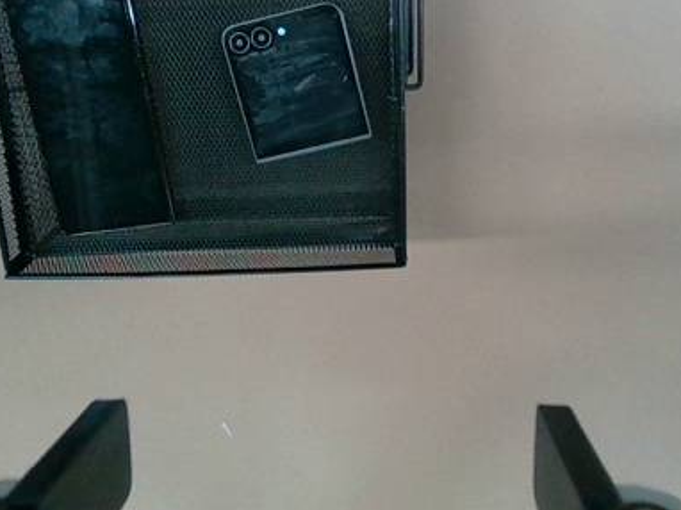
> How far is the phone at [72, 20] displaced sideways from the gripper fingers? (Unit: inches) Leave out the unit. Positive means right.
-6.7
> How far must you still advance to be level with the phone at [72, 20]? (Unit: inches) Leave out the unit.
10.2
> According to the camera on the gripper, do we move up or down to point at the phone at [72, 20]?
up
